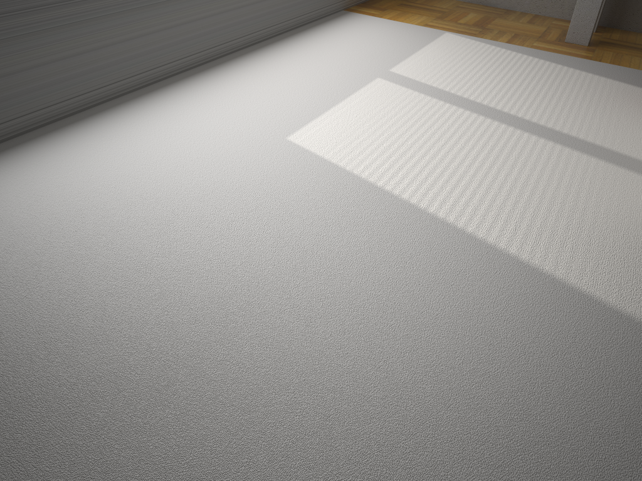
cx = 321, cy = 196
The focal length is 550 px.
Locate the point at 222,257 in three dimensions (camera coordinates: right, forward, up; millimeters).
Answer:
(-367, 2072, -230)

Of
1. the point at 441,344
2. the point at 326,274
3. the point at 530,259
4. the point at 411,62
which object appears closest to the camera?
the point at 441,344

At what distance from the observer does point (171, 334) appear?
1.73m

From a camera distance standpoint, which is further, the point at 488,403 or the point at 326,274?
the point at 326,274

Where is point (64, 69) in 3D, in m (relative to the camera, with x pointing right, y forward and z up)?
(-1.34, 2.89, 0.66)

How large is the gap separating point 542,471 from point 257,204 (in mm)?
1453

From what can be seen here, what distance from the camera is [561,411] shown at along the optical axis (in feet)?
5.20

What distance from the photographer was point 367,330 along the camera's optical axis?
1805 millimetres

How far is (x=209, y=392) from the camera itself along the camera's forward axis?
1560 mm

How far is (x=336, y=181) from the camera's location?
2.61 meters

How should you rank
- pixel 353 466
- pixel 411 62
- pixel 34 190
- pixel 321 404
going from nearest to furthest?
pixel 353 466 → pixel 321 404 → pixel 34 190 → pixel 411 62

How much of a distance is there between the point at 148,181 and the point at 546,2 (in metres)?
4.99

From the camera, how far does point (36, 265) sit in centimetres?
197

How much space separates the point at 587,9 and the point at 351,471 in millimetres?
4735

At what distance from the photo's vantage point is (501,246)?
226 centimetres

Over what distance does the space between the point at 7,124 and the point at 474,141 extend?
2.42 meters

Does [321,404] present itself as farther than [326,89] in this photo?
No

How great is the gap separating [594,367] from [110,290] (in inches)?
62.7

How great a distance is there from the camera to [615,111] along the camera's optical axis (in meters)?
3.63

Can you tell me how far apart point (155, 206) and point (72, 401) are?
3.19 feet

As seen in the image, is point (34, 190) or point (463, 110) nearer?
point (34, 190)

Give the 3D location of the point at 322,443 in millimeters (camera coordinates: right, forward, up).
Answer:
(4, 1447, -647)

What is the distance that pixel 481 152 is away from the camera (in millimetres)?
2983
